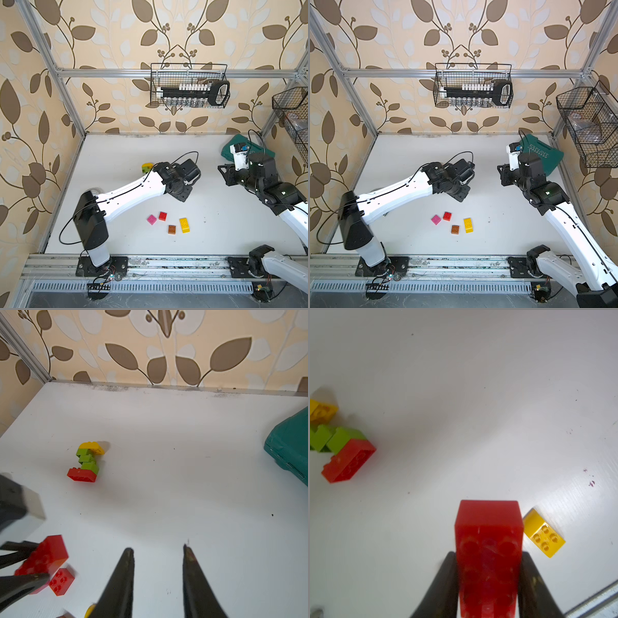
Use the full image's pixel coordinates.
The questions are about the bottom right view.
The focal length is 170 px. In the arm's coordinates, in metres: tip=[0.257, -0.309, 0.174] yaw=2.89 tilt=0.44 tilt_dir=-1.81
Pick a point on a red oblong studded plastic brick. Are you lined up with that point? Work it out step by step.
Red oblong studded plastic brick: at (488, 523)
Spot straight below the gripper: (488, 560)
Offset right in the picture ≈ 0.001 m
Offset up in the picture ≈ 0.026 m
Picture right, in the arm's axes = (cos(yaw), sin(yaw)) = (cos(2.89), sin(2.89)) = (-0.969, 0.249)
Picture up, in the arm's axes = (-sin(yaw), cos(yaw)) = (-0.249, -0.969)
Move = offset right × picture right + offset up × picture up = 0.001 × (-0.969, 0.249) + 0.026 × (-0.249, -0.969) = (-0.007, -0.025) m
Target = tip + move = (0.257, -0.309) + (-0.007, -0.025) = (0.250, -0.334) m
Distance to move = √((-0.007)² + (-0.025)²) = 0.026 m
Lined up (within 0.02 m)? 0.026 ≥ 0.02, so no
